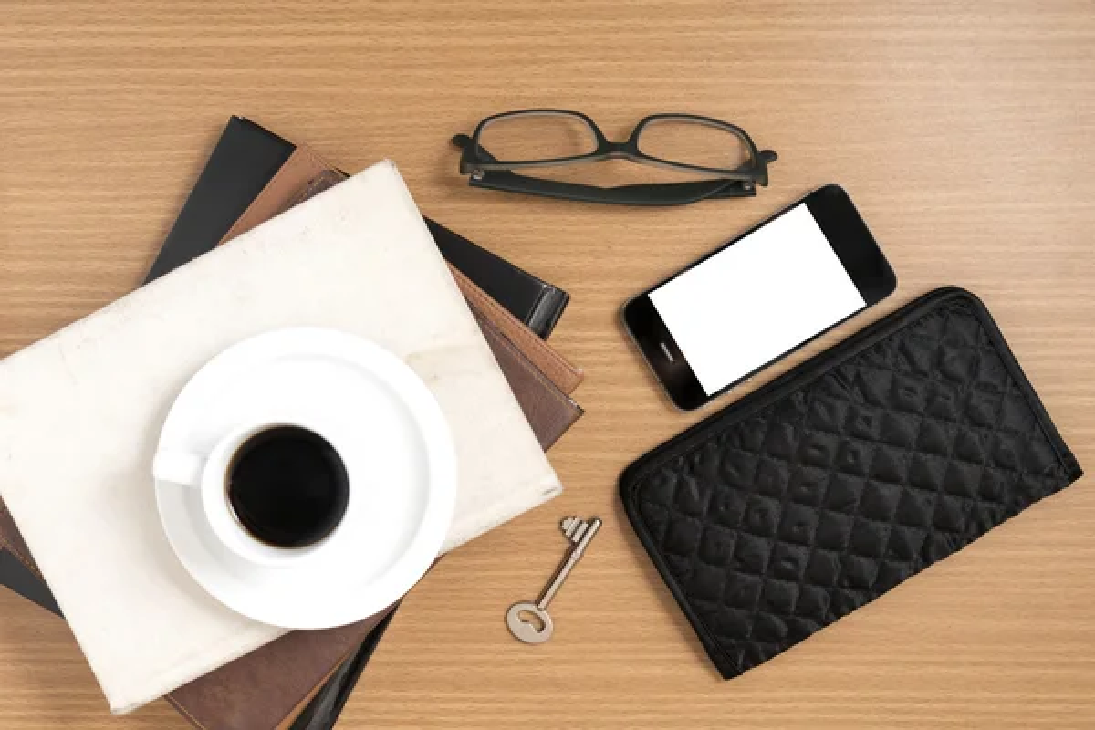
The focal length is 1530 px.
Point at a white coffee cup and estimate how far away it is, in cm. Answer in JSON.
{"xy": [219, 484], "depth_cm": 61.3}
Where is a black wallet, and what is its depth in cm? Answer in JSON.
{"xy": [844, 479], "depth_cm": 75.5}
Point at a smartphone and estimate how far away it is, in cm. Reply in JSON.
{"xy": [760, 298], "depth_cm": 75.2}
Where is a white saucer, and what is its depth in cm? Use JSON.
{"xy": [371, 515], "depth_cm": 63.6}
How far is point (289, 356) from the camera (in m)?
0.641
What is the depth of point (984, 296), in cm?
75.7
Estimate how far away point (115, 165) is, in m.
0.739
